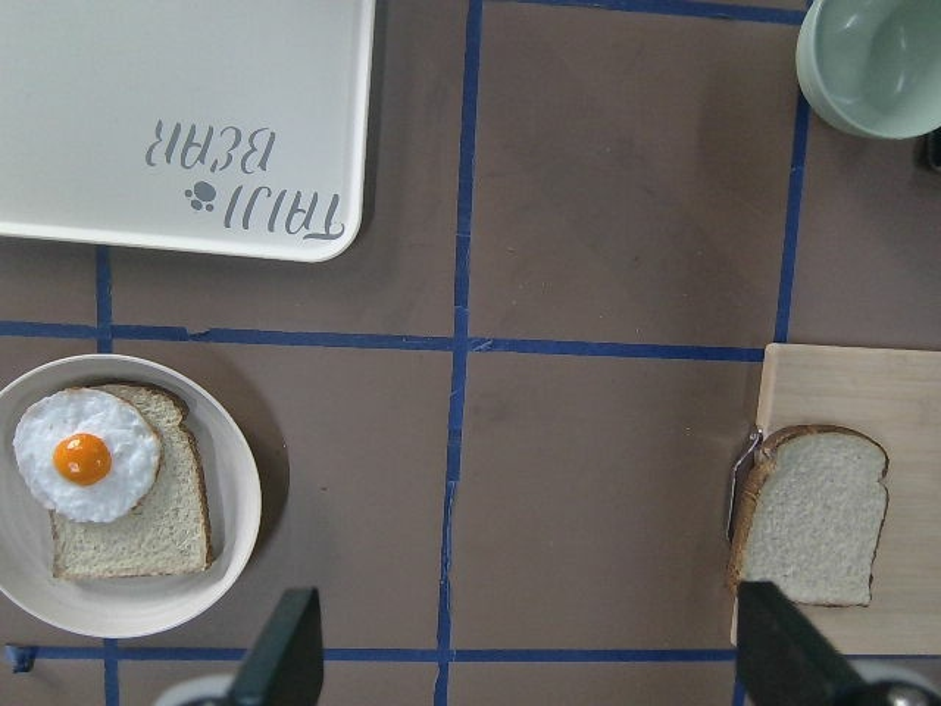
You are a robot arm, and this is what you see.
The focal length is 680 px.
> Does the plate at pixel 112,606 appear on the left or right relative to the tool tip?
Left
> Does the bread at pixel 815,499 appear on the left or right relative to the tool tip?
Right
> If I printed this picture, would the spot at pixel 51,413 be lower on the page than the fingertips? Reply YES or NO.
NO
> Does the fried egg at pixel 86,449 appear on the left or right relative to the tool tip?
Left
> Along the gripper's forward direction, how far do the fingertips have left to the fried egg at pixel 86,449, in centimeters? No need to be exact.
Roughly 28 cm
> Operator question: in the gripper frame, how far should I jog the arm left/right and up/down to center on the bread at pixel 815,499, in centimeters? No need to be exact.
Right 23 cm; down 8 cm
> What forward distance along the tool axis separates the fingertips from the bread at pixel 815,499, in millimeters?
Roughly 326 mm
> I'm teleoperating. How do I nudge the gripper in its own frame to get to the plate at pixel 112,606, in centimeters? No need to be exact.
Left 27 cm; down 15 cm; forward 31 cm
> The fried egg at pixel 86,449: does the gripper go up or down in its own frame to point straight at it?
Down
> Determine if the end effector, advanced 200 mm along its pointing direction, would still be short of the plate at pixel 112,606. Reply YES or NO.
YES
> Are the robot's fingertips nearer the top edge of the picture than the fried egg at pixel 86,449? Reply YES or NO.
NO
